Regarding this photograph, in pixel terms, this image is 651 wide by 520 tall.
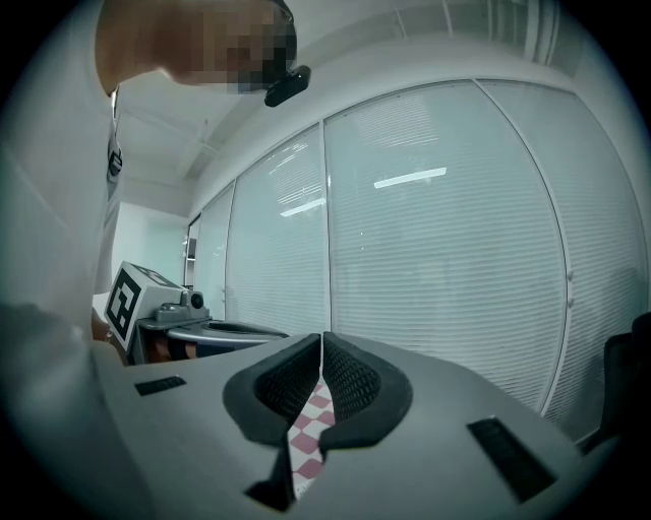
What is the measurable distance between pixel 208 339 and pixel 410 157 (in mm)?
878

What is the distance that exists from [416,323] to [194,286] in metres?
2.472

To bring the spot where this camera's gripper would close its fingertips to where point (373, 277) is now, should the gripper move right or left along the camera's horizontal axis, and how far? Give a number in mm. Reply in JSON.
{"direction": "right", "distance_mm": 212}

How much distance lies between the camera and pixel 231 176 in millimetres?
1465

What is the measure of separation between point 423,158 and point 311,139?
75.1cm

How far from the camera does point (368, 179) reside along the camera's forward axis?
0.697m

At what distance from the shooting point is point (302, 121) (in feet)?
3.257

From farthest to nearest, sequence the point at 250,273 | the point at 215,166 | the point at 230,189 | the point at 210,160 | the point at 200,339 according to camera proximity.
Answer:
the point at 210,160 → the point at 215,166 → the point at 230,189 → the point at 250,273 → the point at 200,339

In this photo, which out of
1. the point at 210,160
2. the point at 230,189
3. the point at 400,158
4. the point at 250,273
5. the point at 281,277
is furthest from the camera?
the point at 210,160

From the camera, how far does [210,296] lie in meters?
1.408

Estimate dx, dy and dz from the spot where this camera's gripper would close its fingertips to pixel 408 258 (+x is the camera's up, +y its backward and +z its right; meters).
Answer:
(0.045, -0.468, 0.338)

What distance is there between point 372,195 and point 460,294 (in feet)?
1.826

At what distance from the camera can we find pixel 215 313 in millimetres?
1314

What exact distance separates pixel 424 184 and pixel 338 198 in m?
0.417

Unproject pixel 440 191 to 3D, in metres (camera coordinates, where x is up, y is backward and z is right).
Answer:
(0.270, -0.522, 0.476)

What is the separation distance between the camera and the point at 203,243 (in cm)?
166.0

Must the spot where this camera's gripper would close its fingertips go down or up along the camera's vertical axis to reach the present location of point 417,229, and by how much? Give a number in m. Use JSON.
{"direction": "up", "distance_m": 0.165}

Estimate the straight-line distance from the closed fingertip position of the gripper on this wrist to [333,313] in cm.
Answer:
63.5

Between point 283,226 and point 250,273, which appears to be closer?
point 283,226

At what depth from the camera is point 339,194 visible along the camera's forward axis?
76.9 cm

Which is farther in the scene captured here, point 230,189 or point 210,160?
point 210,160

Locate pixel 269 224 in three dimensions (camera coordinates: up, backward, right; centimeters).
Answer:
(21.7, -100.8, -39.1)

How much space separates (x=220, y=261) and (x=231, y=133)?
2.051 metres

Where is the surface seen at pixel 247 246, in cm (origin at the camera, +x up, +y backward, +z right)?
(7.9, -110.6, -60.3)

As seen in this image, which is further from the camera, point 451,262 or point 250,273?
point 250,273

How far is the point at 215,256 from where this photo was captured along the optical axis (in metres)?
1.414

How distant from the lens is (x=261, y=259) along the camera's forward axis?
100.2 cm
